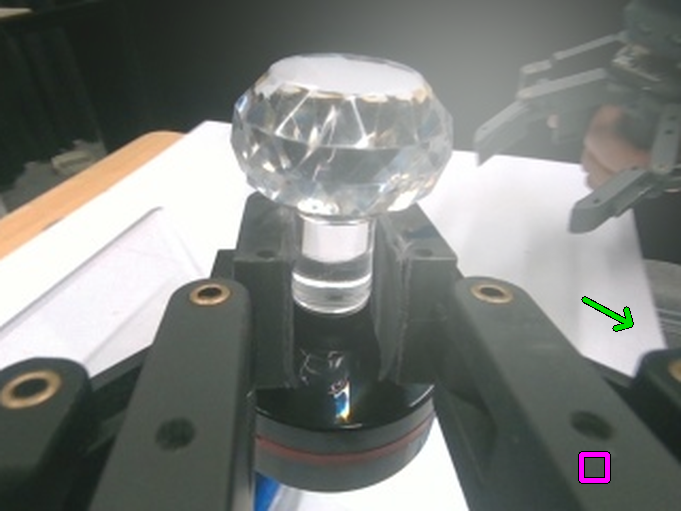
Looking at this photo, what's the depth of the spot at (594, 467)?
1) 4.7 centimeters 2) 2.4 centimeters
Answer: 1) 4.7 centimeters
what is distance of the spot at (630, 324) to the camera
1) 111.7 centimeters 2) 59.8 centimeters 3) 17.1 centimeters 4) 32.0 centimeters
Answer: 4) 32.0 centimeters
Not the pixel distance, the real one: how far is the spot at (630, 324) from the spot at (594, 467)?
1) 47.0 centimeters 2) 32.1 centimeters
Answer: 2) 32.1 centimeters
